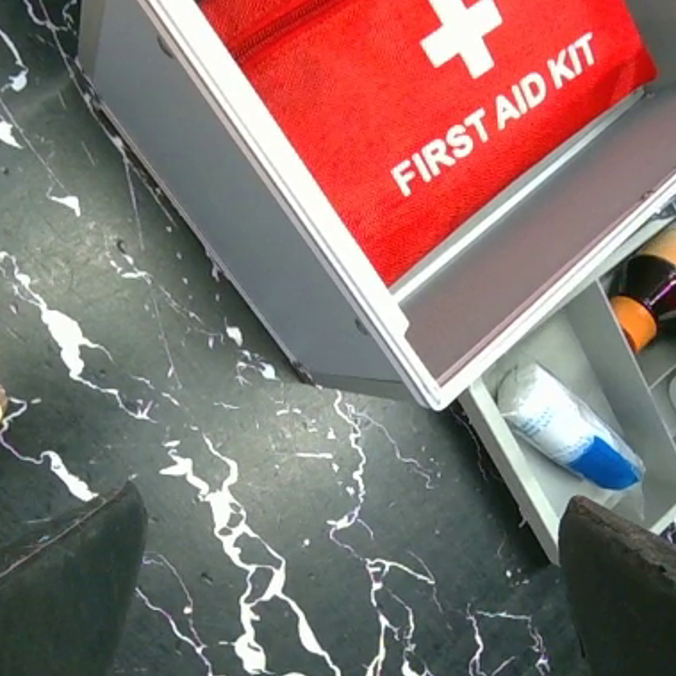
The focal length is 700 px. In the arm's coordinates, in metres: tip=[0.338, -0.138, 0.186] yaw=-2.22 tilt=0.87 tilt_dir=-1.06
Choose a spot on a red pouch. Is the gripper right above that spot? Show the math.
Red pouch: pixel (414, 97)
Going straight down, the gripper lands at: (189, 431)
Gap right in the image ~ 0.088 m
Gap up in the image ~ 0.139 m
Image right, in the arm's axes = (cos(yaw), sin(yaw)) = (cos(-2.22), sin(-2.22)) = (-0.605, -0.797)
Image up, in the arm's axes = (-sin(yaw), cos(yaw)) = (0.797, -0.605)
Move = gap right * image right + gap up * image up = 0.088 * (-0.605, -0.797) + 0.139 * (0.797, -0.605) = (0.058, -0.154) m
Target = tip + move = (0.338, -0.138) + (0.058, -0.154) = (0.396, -0.292) m
Length of the move = sqrt(0.058**2 + (-0.154)**2) = 0.165 m
Lined up (within 0.02 m)? 0.165 >= 0.02, so no
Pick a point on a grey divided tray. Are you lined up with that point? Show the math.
Grey divided tray: pixel (577, 345)
Going straight down, the gripper lands at: (189, 431)
Gap right in the image ~ 0.207 m
Gap up in the image ~ 0.038 m
Image right, in the arm's axes = (cos(yaw), sin(yaw)) = (cos(-2.22), sin(-2.22)) = (-0.605, -0.797)
Image up, in the arm's axes = (-sin(yaw), cos(yaw)) = (0.797, -0.605)
Move = gap right * image right + gap up * image up = 0.207 * (-0.605, -0.797) + 0.038 * (0.797, -0.605) = (-0.095, -0.188) m
Target = tip + move = (0.338, -0.138) + (-0.095, -0.188) = (0.243, -0.326) m
Length of the move = sqrt((-0.095)**2 + (-0.188)**2) = 0.211 m
Lined up (within 0.02 m)? 0.211 >= 0.02, so no
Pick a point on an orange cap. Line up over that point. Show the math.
Orange cap: pixel (641, 327)
Going straight down, the gripper lands at: (189, 431)
Gap right in the image ~ 0.224 m
Gap up in the image ~ 0.047 m
Image right, in the arm's axes = (cos(yaw), sin(yaw)) = (cos(-2.22), sin(-2.22)) = (-0.605, -0.797)
Image up, in the arm's axes = (-sin(yaw), cos(yaw)) = (0.797, -0.605)
Move = gap right * image right + gap up * image up = 0.224 * (-0.605, -0.797) + 0.047 * (0.797, -0.605) = (-0.098, -0.207) m
Target = tip + move = (0.338, -0.138) + (-0.098, -0.207) = (0.240, -0.345) m
Length of the move = sqrt((-0.098)**2 + (-0.207)**2) = 0.229 m
Already lined up (within 0.02 m)? 0.229 >= 0.02, so no
